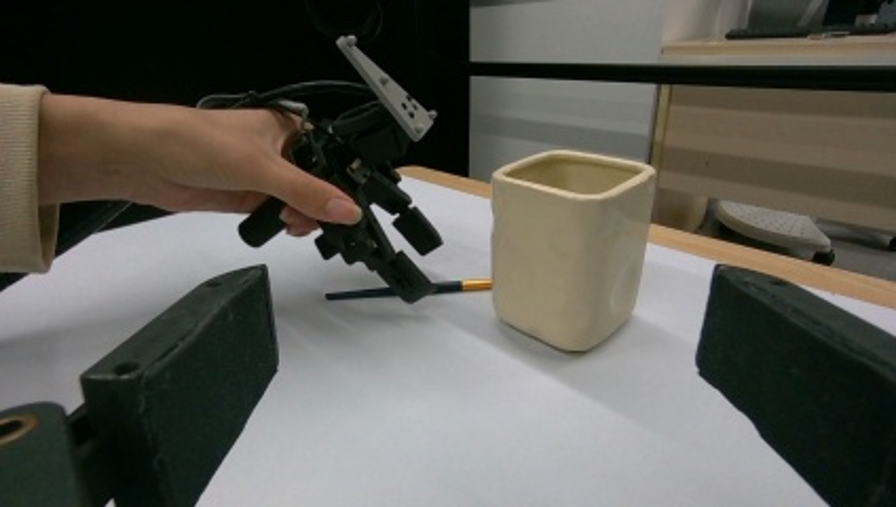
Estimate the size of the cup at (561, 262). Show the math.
True size ~ 13.1 cm
Edge pixels: (550, 345), (577, 152)
Size in the image = sqrt((577 - 550)**2 + (345 - 152)**2) = 195 px
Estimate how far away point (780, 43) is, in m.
1.108
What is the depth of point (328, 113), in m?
1.551
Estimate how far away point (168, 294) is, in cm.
38.2
